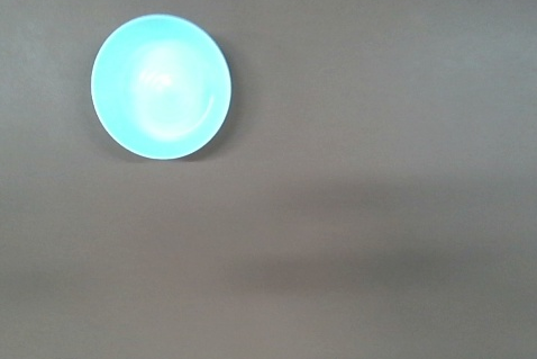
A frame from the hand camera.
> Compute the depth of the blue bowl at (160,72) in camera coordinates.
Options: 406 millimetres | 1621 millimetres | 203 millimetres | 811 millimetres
406 millimetres
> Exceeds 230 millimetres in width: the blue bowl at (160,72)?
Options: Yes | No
No
